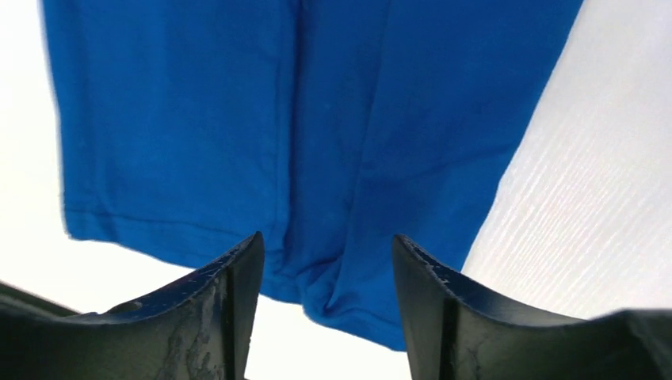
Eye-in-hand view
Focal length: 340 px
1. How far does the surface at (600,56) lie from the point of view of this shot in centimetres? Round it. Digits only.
15
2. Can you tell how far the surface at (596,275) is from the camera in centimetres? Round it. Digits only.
19
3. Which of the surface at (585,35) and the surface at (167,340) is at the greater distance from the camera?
surface at (585,35)
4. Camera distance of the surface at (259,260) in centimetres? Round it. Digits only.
13
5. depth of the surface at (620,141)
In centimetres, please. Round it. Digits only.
17
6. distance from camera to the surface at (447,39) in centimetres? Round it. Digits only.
16
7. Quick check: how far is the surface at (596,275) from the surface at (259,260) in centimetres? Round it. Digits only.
19
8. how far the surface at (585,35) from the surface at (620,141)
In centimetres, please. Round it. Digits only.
6
